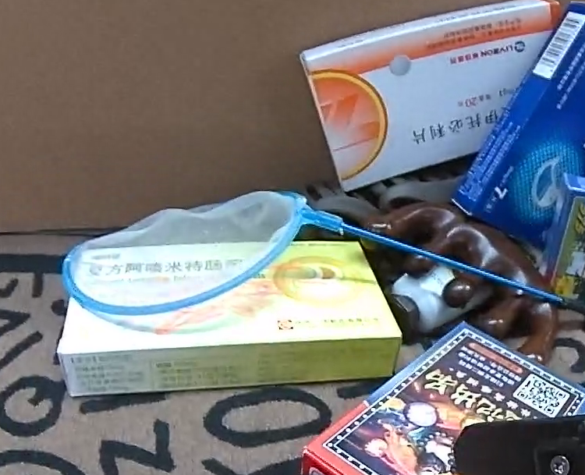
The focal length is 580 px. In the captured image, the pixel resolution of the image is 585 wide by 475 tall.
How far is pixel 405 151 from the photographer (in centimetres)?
25.4

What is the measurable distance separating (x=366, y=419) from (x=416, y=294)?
82mm

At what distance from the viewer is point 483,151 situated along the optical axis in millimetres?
241

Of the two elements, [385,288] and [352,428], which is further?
[385,288]

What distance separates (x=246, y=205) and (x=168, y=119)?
0.061 m

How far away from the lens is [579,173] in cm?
24.4

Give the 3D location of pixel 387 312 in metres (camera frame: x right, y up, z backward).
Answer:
(0.034, -0.027, -0.207)

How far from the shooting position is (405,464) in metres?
0.142

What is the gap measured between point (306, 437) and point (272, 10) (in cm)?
17.1

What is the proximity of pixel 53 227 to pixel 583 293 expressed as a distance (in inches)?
10.07

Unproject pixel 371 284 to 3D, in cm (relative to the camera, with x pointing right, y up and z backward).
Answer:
(3.0, -1.8, -22.2)

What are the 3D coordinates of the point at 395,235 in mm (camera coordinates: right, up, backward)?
(41, 1, -232)

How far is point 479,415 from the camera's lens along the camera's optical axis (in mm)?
154

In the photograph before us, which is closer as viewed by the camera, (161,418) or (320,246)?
(161,418)

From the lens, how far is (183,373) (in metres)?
0.189

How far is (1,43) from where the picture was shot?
9.16 inches

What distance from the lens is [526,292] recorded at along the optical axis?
22.6cm

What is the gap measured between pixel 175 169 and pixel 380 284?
0.110 m

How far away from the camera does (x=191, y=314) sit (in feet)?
0.647

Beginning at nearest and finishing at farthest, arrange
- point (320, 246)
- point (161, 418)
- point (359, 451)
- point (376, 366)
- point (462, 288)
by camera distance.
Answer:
point (359, 451) < point (161, 418) < point (376, 366) < point (462, 288) < point (320, 246)

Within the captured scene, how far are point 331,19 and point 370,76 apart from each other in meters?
0.032

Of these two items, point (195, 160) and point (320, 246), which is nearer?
point (320, 246)

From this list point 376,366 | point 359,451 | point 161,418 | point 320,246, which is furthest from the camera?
point 320,246
